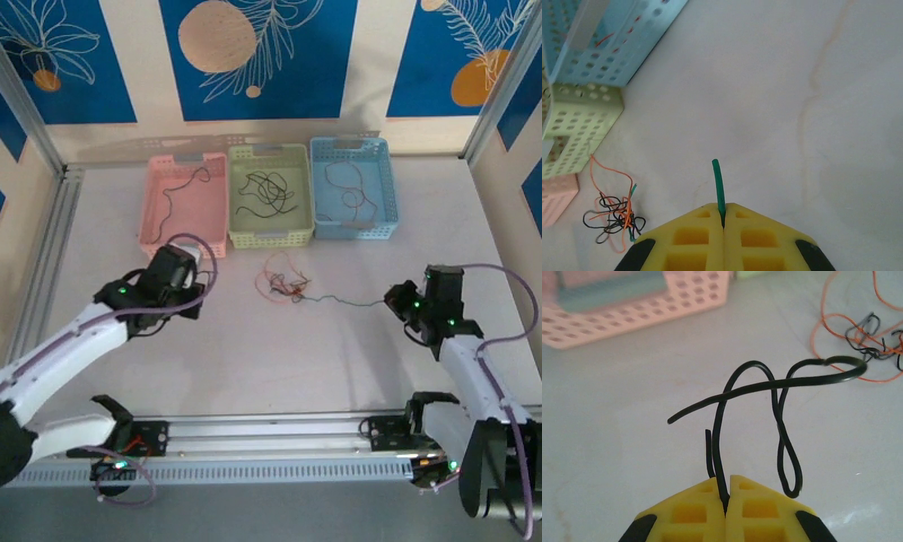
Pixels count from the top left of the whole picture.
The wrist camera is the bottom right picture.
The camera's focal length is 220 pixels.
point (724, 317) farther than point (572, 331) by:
1.6 inches
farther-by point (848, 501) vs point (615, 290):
2.3 inches
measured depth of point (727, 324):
9.7 inches
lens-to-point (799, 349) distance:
9.6 inches
